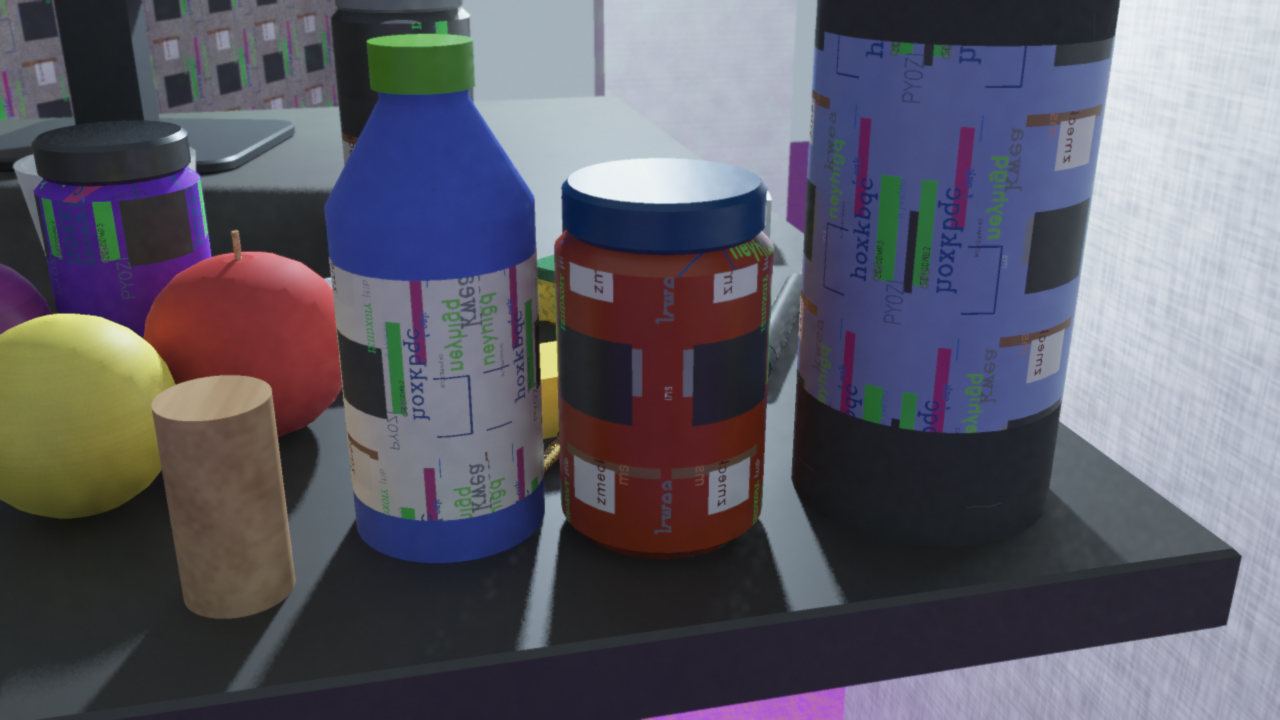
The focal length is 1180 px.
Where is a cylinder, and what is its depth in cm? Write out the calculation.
Position in the image: (225, 494)
Edge pixels: (208, 377), (247, 615)
Size in pixels = √((247 − 208)² + (615 − 377)²) = 241 px
Physical size ≈ 6.9 cm
Distance from the camera = focal length × physical size ÷ size in pixels = 1180 × 6.9 ÷ 241 = 33.8 cm
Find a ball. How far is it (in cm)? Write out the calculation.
Position in the image: (77, 415)
Edge pixels: (87, 316), (87, 515)
Size in pixels = 515 − 316 = 199 px
Physical size ≈ 6.3 cm
Distance from the camera = focal length × physical size ÷ size in pixels = 1180 × 6.3 ÷ 199 = 37.4 cm
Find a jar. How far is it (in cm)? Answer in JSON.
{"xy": [117, 215], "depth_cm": 44.2}
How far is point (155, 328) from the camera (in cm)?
41.6
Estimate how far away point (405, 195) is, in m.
0.33
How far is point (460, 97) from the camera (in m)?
0.34
